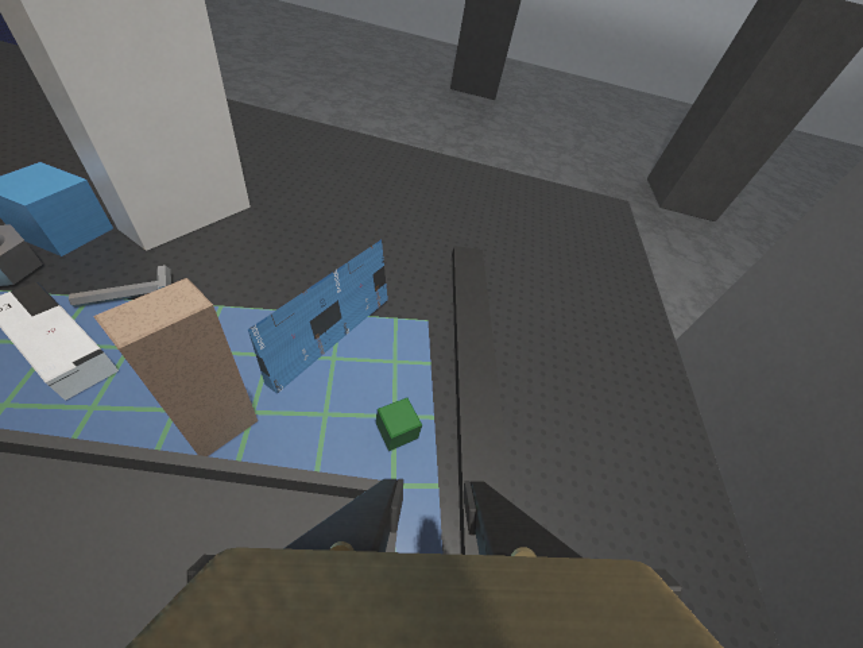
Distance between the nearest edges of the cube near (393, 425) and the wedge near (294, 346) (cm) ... 5.9
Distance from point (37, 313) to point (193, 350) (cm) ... 14.7
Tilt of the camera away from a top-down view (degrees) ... 43
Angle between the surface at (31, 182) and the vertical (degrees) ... 90
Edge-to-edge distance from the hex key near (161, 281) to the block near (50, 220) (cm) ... 5.5
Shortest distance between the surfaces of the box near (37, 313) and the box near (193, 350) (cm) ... 6.2
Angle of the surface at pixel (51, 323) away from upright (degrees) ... 90
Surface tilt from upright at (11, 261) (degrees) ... 0
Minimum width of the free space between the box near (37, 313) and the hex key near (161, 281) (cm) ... 0.5
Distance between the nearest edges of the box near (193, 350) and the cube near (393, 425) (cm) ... 6.6
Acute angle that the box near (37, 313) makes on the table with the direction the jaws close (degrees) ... 35
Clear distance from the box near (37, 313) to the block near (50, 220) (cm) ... 5.3
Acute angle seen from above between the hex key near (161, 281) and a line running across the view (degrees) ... 26
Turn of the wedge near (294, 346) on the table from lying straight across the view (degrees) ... 57
